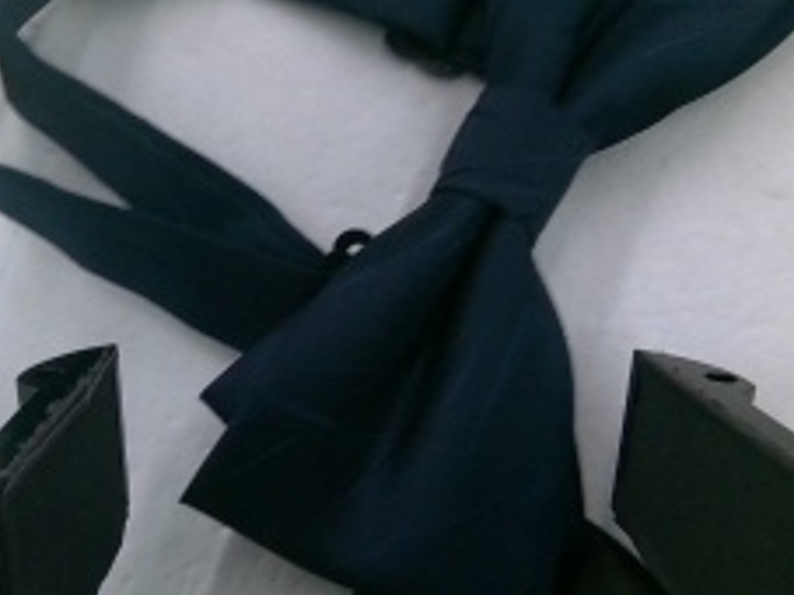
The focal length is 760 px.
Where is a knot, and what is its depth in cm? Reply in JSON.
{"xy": [522, 148], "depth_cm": 9.8}
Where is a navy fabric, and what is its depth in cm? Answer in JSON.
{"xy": [393, 460], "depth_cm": 10.0}
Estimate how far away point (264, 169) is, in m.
0.123
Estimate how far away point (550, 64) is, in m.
0.098
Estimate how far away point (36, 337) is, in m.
0.127
